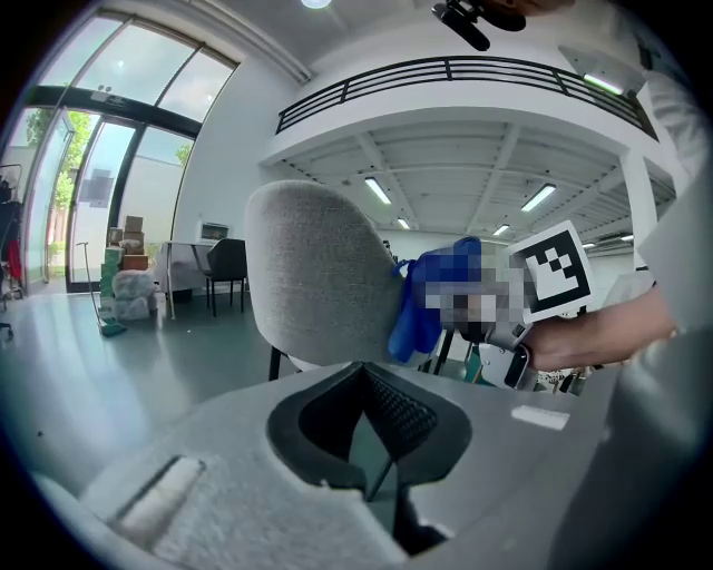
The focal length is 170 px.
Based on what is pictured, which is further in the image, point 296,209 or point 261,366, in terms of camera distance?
point 261,366

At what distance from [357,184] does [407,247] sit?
256.8cm

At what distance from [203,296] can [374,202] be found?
460.2 centimetres

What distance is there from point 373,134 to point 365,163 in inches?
32.25

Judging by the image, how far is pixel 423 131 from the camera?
1704mm

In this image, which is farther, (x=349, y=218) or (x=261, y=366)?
(x=261, y=366)

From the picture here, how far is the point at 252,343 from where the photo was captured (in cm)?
121.2

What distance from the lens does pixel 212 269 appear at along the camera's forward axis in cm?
133.9

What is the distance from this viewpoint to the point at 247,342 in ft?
3.971

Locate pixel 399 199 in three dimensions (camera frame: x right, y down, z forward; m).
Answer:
(1.016, -2.104, 3.948)

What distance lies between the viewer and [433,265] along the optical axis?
0.193 metres

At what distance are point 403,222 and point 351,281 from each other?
5.260 meters

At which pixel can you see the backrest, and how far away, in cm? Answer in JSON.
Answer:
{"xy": [316, 274], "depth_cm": 20.7}

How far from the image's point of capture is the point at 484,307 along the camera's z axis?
149 millimetres

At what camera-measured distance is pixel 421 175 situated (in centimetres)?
280.9

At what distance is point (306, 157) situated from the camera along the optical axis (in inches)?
105.04

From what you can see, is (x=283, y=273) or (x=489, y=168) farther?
(x=489, y=168)

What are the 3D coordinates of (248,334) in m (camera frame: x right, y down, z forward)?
(-1.002, 0.472, 1.343)
